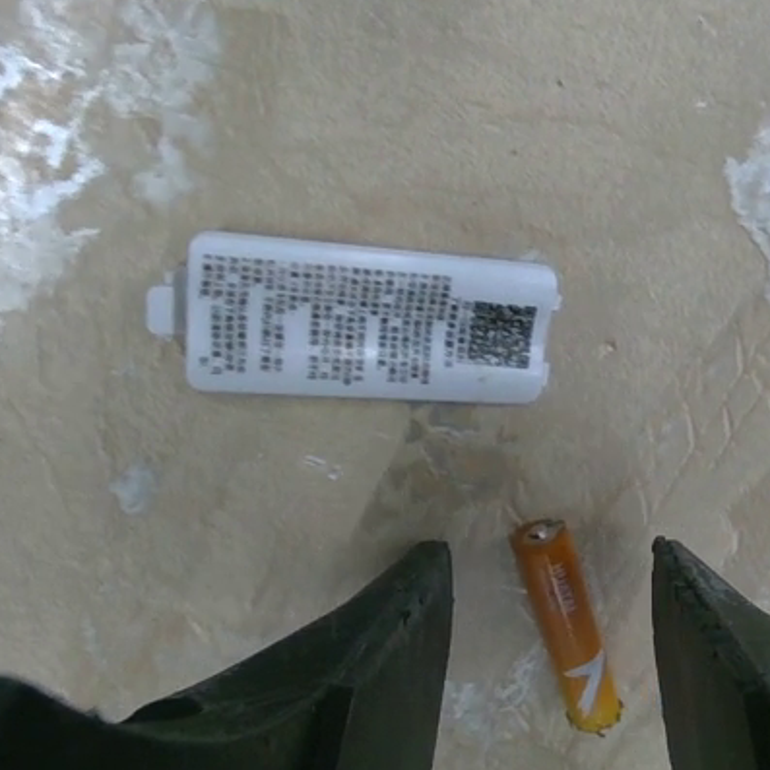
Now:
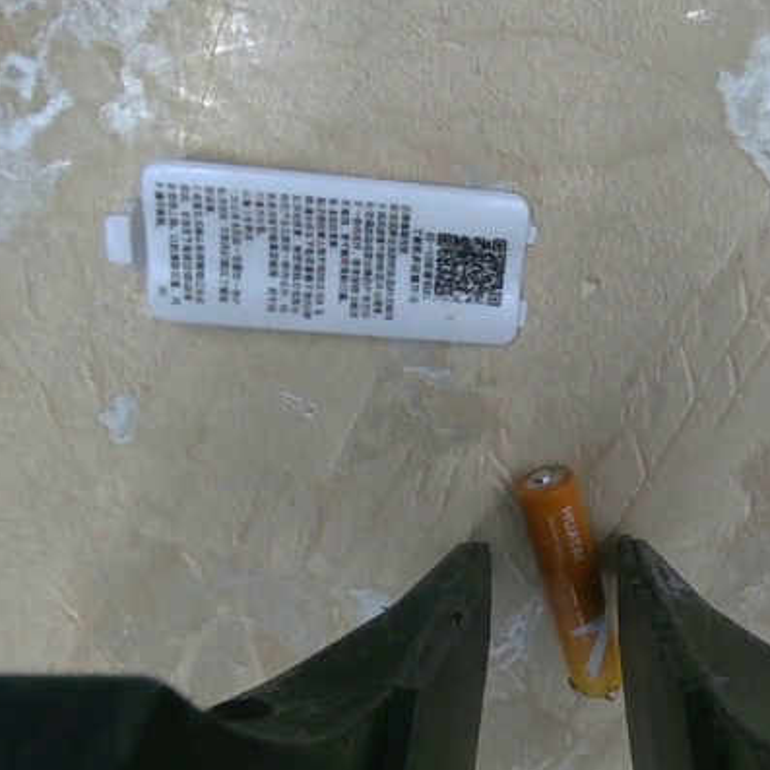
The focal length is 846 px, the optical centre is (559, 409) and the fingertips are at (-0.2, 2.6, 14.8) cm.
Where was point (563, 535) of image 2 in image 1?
[554, 588]
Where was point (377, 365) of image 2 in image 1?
[403, 426]
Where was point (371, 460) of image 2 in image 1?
[392, 518]
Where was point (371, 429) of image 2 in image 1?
[393, 488]
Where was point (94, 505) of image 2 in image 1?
[95, 577]
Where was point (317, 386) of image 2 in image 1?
[342, 449]
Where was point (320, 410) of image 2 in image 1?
[345, 471]
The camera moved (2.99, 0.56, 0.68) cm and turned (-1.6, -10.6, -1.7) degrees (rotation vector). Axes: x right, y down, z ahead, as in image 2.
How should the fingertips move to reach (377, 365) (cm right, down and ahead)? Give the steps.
Same point in image 1: (403, 426)
Lens distortion: small
Without the rotation = (403, 426) rotated by (1.6, 10.6, 1.7) degrees = (561, 400)
Shift in x = 561 - 377 = 184 px
Pixels from centre = 561 - 559 = 2 px
Depth = (focal length * move right - pixels from centre * move ahead) / shift = (846 * 2.99 - 2 * 0.68) / 184 = (2529.54 - 1.36) / 184 = 2528.18 / 184 = 13.7 cm
Right of the camera = (x - centre x) * depth / focal length = (377 - 559) * 13.7 / 846 = -2.9 cm
Down from the camera = (y - centre y) * depth / focal length = (365 - 409) * 13.7 / 846 = -0.7 cm
From the fingertips = (right, down, depth) - fingertips = (-2.9, -0.7, 13.7) - (-0.2, 2.6, 14.8) = (-2.7, -3.3, -1.1) cm
Between the fingers? no
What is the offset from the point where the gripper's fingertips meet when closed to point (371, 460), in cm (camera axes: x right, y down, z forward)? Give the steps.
Same point in image 1: (392, 518)
Lens distortion: small
Without the rotation = (392, 518) rotated by (1.6, 10.6, 1.7) degrees = (548, 490)
Shift in x = 548 - 371 = 177 px
Pixels from centre = 548 - 559 = -11 px
Depth = (focal length * move right - pixels from centre * move ahead) / shift = (846 * 2.99 - (-11) * 0.68) / 177 = (2529.54 - (-7.48)) / 177 = 2537.02 / 177 = 14.3 cm
Right of the camera = (x - centre x) * depth / focal length = (371 - 559) * 14.3 / 846 = -3.2 cm
Down from the camera = (y - centre y) * depth / focal length = (460 - 409) * 14.3 / 846 = 0.9 cm
From the fingertips = (right, down, depth) - fingertips = (-3.2, 0.9, 14.3) - (-0.2, 2.6, 14.8) = (-3.0, -1.7, -0.5) cm
Between the fingers? maybe
